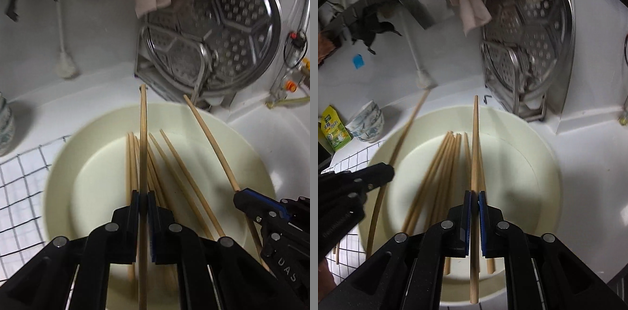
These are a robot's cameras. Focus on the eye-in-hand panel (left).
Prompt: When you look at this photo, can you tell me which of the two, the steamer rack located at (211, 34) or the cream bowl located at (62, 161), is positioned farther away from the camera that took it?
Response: the steamer rack

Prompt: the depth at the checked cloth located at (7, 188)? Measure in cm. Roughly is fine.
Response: 20 cm

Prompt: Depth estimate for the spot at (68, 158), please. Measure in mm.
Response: 188 mm

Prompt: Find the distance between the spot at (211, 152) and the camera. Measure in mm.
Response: 280 mm

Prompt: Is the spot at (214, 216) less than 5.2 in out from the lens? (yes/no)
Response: no

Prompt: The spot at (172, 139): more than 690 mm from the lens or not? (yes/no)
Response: no

